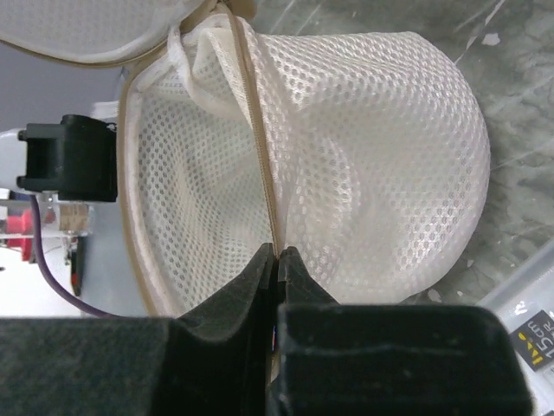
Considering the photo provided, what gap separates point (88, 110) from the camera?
68.9 centimetres

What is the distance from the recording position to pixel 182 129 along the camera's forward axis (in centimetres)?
21.3

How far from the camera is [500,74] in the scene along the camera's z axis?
0.186 m

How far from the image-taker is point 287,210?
158mm

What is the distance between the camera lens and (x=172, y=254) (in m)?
0.215

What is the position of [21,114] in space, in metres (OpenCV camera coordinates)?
(-0.425, -0.155, 0.640)

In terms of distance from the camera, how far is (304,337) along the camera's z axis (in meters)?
0.032

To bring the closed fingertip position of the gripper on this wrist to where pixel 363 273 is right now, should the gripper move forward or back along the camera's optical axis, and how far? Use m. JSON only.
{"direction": "forward", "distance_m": 0.036}

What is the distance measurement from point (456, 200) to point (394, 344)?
171mm

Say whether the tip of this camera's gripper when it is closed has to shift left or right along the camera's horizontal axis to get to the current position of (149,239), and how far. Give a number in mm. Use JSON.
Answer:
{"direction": "left", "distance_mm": 72}

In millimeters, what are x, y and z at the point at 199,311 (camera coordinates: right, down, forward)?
(-17, 23, 84)

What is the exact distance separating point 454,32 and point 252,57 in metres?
0.122

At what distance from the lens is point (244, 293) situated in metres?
0.095

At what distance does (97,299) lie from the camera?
0.740m

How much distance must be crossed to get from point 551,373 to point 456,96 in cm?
13.5

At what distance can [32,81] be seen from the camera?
0.612 m

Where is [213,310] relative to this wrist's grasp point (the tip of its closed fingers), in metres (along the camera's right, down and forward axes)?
(-0.016, 0.005, -0.065)

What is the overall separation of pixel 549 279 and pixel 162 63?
0.718ft

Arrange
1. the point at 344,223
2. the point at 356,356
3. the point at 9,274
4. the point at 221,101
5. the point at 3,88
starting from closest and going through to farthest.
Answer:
the point at 356,356 < the point at 344,223 < the point at 221,101 < the point at 3,88 < the point at 9,274

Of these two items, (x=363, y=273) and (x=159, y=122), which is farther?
(x=159, y=122)

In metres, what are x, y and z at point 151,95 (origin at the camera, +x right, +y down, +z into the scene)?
(-0.069, -0.062, 0.209)

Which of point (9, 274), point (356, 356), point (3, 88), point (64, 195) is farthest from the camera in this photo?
point (9, 274)

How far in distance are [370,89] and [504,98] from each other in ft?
0.244

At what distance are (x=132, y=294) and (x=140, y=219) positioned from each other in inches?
16.53

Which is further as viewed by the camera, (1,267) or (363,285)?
(1,267)

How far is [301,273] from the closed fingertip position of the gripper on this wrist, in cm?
4.0
